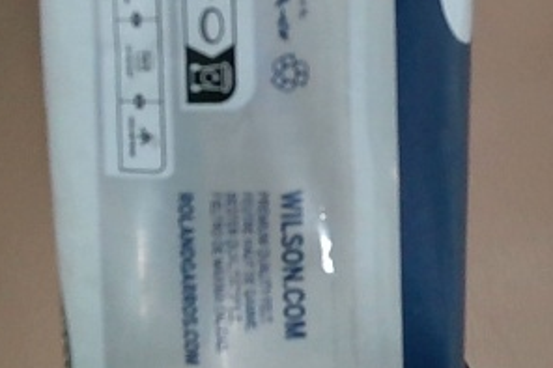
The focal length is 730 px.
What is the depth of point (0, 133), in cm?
28.5
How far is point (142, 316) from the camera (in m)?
0.088
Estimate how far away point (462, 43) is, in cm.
9.5
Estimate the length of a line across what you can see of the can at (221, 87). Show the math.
Actual size ≈ 5.5 cm
Endpoints: (45, 87), (469, 87)
Size in the image = 469 - 45 = 424 px
